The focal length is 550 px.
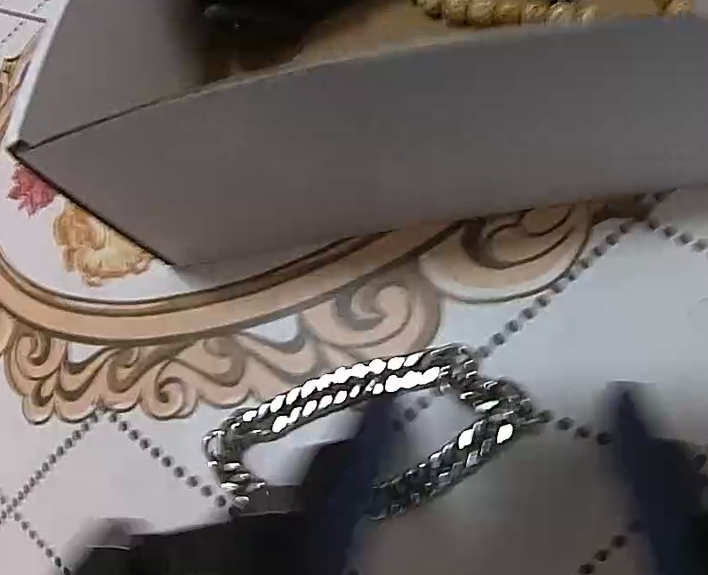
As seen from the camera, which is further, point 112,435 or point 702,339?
point 112,435

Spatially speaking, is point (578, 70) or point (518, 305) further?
point (518, 305)

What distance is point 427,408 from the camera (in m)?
0.13

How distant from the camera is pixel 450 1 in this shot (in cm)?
15.2

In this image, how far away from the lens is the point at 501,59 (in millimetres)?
79

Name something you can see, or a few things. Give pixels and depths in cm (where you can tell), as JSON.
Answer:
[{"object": "white cardboard box", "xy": [422, 130], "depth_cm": 9.9}, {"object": "heavy silver link bracelet", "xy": [368, 423]}]

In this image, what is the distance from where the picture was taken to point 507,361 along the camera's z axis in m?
0.13

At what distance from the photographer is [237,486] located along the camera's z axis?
135mm

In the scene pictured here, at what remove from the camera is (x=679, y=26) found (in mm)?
68

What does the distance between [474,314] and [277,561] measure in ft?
0.26

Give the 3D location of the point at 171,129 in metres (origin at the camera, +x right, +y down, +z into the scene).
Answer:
(-0.035, -0.027, 0.093)

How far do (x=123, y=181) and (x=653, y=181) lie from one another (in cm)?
12.6

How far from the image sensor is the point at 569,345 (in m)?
0.12

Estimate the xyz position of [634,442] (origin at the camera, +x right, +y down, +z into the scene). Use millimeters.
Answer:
(51, 30, 89)

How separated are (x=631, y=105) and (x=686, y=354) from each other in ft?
0.21

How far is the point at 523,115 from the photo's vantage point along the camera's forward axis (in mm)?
95

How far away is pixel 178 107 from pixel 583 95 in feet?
0.24

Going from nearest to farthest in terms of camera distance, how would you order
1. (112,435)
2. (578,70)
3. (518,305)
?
1. (578,70)
2. (518,305)
3. (112,435)
